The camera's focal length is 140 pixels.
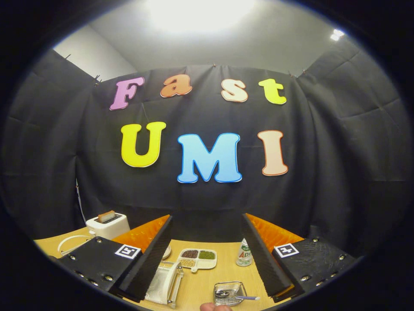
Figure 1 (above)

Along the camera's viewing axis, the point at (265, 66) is 90.6 cm out.
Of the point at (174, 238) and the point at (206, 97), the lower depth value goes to the point at (174, 238).
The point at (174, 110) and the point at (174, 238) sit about 86.9 cm from each other.
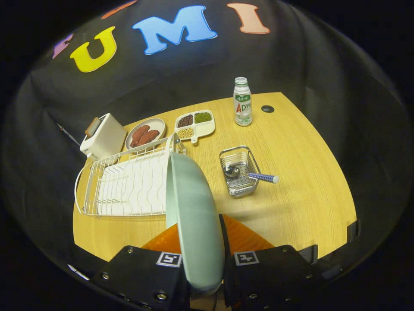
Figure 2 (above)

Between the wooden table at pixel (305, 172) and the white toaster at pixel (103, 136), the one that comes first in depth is the wooden table.
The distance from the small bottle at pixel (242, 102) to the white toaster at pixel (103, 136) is 53.5 cm.
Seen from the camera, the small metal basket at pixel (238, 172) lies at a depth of 34.7 cm.
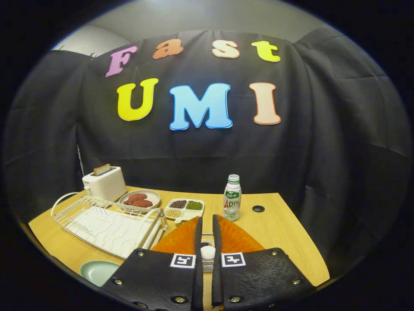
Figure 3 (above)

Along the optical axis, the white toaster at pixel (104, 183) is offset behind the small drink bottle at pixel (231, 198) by 6.7 cm.
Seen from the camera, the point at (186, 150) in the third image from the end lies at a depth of 75.6 cm.
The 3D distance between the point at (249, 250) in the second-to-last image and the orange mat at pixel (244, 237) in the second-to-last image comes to 1.7 cm.
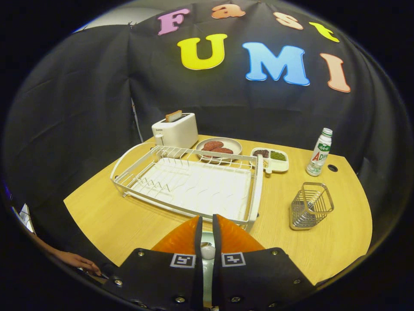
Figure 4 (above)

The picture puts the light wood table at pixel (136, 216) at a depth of 30.8 cm.
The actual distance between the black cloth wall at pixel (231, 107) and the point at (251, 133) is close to 20.1 cm.
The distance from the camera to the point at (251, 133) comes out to 77.8 cm.
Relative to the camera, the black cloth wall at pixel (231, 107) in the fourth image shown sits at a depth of 73.7 cm.
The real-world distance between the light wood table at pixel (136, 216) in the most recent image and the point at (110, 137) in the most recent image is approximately 73.0 cm.
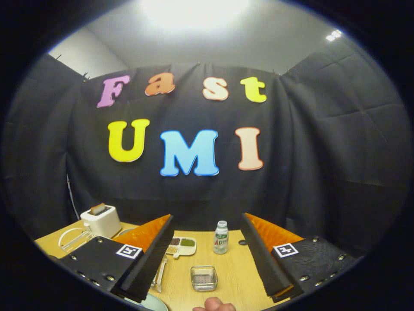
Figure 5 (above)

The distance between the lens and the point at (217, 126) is 83.4 cm.
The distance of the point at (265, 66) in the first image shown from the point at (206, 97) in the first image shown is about 70.7 cm.
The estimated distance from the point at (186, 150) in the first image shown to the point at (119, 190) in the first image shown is 50.7 cm.
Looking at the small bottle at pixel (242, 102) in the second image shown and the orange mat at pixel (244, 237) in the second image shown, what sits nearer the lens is the orange mat.
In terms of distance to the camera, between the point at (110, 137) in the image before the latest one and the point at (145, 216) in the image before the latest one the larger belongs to the point at (110, 137) in the image before the latest one.
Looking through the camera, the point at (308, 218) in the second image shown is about 24.3 cm away.
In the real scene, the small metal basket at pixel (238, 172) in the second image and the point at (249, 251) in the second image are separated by 28.5 cm, point to point.
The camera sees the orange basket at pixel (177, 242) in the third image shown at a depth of 8.1 cm.
